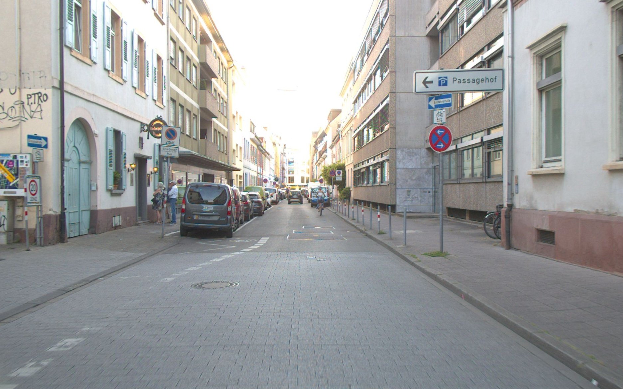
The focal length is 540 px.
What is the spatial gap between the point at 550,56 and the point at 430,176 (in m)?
19.3

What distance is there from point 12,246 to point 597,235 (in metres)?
12.9

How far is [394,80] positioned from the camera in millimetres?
30670

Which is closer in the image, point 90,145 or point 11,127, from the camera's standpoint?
point 11,127

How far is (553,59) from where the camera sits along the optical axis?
38.5 feet

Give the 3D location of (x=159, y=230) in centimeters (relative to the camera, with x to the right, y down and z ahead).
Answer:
(-541, 123, 1924)

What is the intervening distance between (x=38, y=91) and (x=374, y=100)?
2583 centimetres

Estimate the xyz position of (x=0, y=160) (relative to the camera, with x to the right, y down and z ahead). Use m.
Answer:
(-7.77, -0.81, 13.58)

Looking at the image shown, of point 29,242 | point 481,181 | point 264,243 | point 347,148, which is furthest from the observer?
point 347,148

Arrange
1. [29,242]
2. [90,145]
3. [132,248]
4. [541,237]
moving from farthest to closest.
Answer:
[90,145]
[132,248]
[29,242]
[541,237]

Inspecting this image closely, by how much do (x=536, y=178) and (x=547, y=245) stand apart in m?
1.47

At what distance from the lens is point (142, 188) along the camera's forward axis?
22.3 meters

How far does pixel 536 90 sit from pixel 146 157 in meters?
15.3

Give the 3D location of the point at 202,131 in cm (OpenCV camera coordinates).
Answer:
(-801, -442, 3955)

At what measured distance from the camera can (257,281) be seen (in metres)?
9.15

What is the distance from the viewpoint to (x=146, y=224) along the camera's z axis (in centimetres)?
2193

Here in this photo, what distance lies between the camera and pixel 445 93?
1417 centimetres

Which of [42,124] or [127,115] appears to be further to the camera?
[127,115]

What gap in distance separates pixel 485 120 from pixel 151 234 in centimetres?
1297

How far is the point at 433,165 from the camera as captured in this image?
30.4 meters

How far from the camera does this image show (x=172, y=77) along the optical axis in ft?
89.0

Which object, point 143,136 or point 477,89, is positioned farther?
point 143,136

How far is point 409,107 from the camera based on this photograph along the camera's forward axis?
30.7 metres
